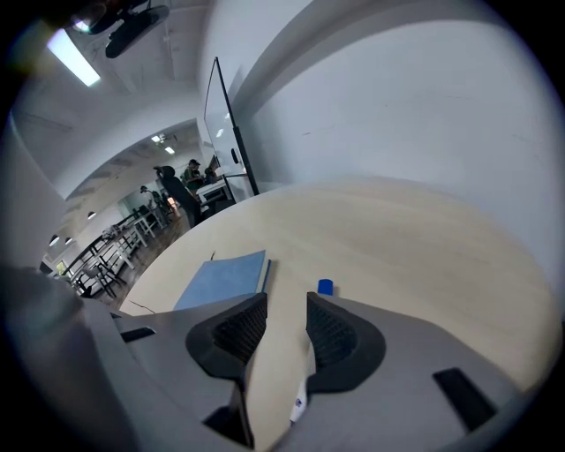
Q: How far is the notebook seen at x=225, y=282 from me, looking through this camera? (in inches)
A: It's about 8 inches away.
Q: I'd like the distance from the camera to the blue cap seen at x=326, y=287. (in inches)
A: Roughly 6 inches.
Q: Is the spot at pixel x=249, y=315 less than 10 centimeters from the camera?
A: yes
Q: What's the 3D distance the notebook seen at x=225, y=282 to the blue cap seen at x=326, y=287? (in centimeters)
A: Approximately 15 centimeters.
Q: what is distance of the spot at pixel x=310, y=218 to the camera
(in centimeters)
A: Roughly 32 centimeters from the viewpoint.
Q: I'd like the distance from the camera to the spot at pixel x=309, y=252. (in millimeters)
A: Close to 216 millimeters.
